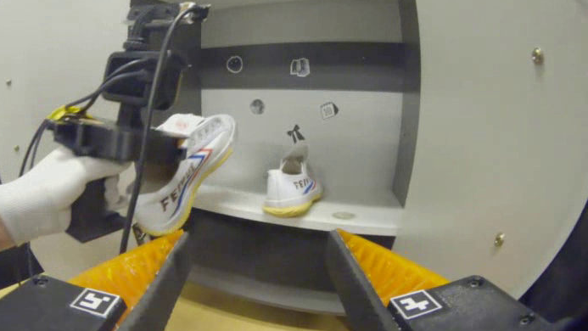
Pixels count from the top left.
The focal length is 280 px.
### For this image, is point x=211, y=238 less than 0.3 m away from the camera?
No.

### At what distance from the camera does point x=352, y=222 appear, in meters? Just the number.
0.379

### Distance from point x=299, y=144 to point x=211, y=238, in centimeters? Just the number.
33.5

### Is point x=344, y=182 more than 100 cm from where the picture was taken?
No.

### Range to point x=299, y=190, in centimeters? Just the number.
39.3

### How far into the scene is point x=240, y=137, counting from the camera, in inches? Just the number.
26.0

